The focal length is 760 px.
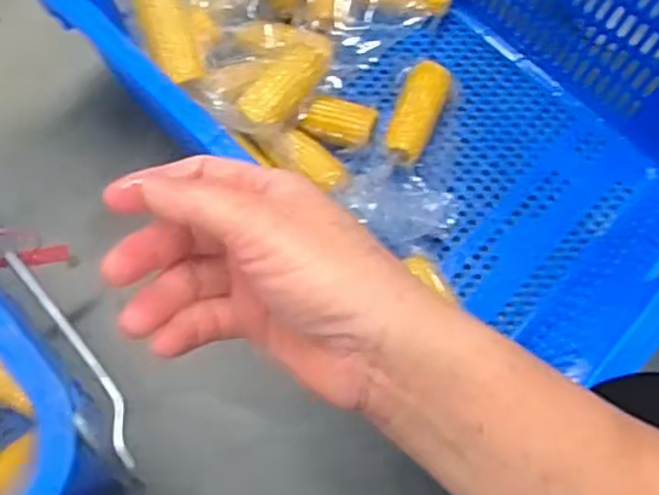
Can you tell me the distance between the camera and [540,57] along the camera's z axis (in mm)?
831

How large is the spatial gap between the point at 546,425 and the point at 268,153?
547 millimetres

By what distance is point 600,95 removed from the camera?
813mm

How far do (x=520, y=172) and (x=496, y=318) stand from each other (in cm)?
16.6

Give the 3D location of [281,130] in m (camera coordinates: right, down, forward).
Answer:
(-0.048, -0.120, 0.767)

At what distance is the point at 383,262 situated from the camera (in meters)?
0.279

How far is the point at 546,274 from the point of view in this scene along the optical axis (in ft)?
2.621

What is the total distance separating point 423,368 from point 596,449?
6.5cm

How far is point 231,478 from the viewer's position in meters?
0.748

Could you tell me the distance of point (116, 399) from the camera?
564 mm

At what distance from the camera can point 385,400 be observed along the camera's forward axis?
0.935 ft

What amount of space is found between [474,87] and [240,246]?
64.2cm

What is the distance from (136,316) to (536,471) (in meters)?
0.158

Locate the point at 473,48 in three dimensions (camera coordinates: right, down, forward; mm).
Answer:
(171, -235, 870)

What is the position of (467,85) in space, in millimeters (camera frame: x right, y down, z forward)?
(161, -190, 863)

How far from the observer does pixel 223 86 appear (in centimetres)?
75.4

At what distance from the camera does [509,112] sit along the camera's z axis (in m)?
0.843

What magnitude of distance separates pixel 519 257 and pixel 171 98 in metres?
0.426
